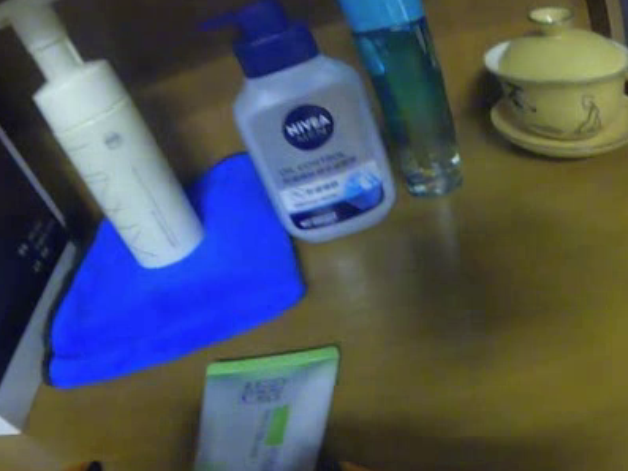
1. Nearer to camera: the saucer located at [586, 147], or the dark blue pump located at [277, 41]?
the dark blue pump
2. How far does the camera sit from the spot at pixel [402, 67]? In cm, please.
22 centimetres
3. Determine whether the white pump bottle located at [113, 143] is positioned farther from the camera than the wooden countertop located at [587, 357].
yes
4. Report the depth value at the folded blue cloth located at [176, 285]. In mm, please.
228 millimetres
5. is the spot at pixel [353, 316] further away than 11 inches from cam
no
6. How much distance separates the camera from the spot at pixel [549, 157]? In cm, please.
27 centimetres
